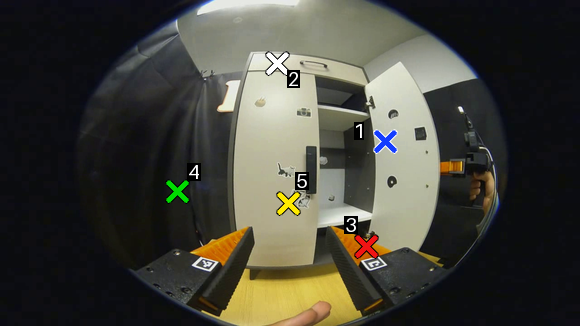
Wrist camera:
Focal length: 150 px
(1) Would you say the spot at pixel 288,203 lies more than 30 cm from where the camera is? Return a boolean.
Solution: true
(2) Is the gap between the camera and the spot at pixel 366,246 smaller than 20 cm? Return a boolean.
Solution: true
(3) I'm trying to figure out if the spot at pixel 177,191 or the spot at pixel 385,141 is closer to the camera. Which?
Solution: the spot at pixel 385,141
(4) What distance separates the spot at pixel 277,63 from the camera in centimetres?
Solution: 43 cm
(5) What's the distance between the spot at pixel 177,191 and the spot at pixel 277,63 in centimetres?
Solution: 90 cm
